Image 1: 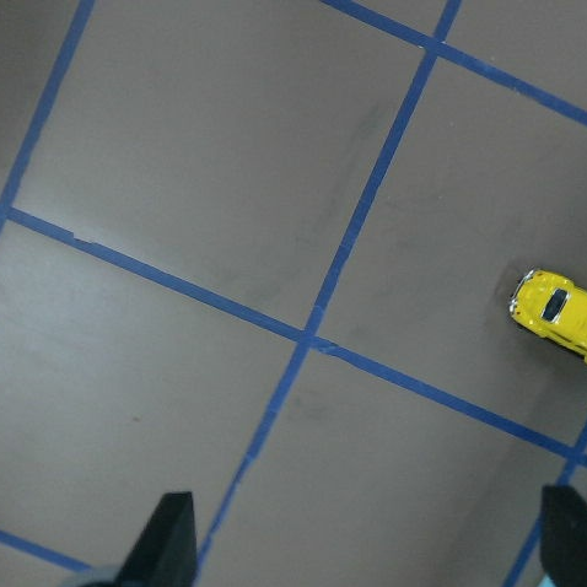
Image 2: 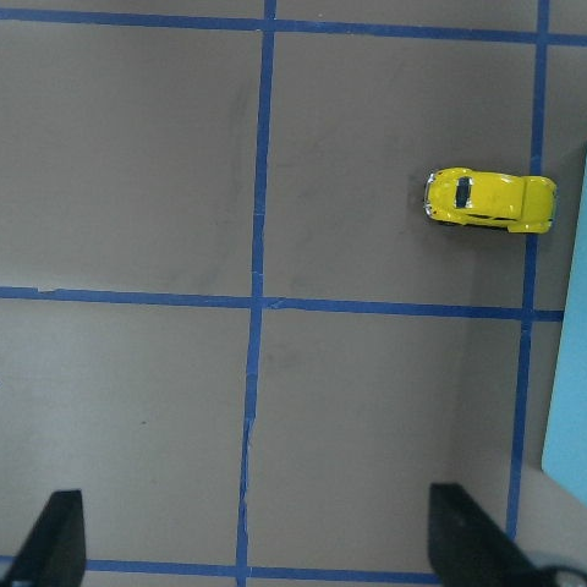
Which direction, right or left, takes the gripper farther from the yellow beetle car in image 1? left
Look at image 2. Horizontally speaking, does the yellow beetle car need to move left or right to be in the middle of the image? left
